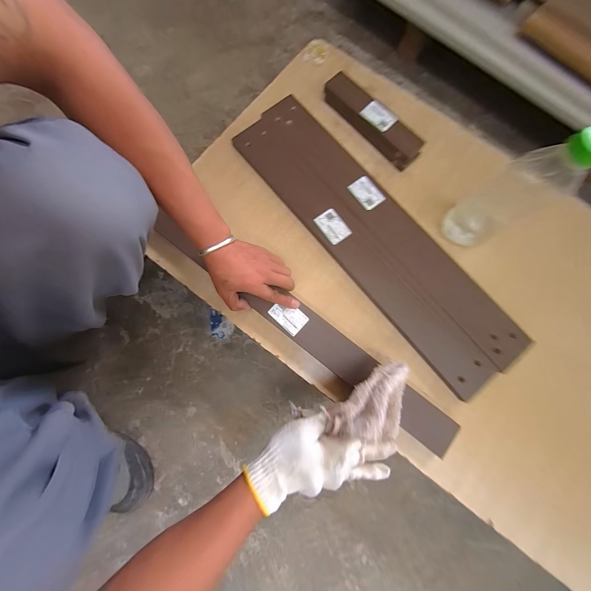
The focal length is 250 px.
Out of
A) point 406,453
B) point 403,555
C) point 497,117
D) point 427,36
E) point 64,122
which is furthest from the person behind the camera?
point 497,117

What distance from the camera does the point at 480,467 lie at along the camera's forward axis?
0.401 m

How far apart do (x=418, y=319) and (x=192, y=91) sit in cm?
73.4

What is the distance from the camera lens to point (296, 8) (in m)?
0.690

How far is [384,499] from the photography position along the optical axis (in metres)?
0.486

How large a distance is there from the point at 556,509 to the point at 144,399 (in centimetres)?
75.5

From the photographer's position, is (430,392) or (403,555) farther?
(403,555)

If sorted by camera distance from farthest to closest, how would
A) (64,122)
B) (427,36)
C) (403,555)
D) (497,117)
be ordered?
(497,117), (427,36), (403,555), (64,122)

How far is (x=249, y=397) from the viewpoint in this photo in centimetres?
51.3

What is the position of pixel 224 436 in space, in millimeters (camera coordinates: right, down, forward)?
(-143, 284, 501)

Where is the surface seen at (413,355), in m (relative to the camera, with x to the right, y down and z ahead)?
(0.203, 0.103, 0.428)

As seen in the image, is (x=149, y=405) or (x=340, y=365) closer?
(x=340, y=365)

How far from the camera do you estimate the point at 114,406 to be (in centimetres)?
50.2

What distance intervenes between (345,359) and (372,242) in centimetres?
21.0

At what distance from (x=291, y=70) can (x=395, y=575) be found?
3.361ft

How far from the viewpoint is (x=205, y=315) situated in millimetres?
546

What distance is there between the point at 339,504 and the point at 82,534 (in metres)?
0.432

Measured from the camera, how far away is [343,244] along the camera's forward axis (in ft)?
1.473

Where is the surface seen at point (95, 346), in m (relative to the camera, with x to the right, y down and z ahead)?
(-0.411, 0.106, 0.514)

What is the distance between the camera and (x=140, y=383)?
51.5 cm

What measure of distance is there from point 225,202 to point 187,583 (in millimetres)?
508

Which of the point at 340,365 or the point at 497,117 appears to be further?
the point at 497,117

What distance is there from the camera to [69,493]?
20.6 centimetres
